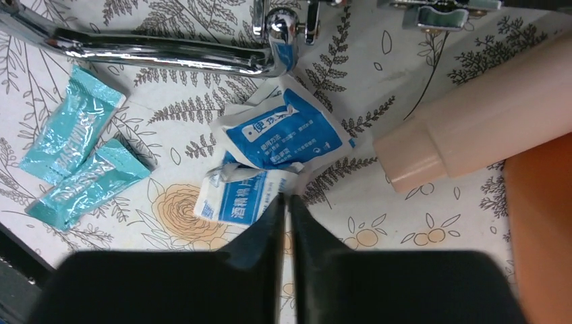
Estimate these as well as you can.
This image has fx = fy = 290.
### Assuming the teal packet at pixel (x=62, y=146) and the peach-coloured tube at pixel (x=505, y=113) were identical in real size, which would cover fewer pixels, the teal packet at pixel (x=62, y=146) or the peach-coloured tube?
the teal packet

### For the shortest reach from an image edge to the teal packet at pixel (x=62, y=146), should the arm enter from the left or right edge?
left

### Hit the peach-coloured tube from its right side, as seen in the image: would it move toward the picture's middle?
yes

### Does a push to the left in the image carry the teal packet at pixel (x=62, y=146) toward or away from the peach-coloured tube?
away from

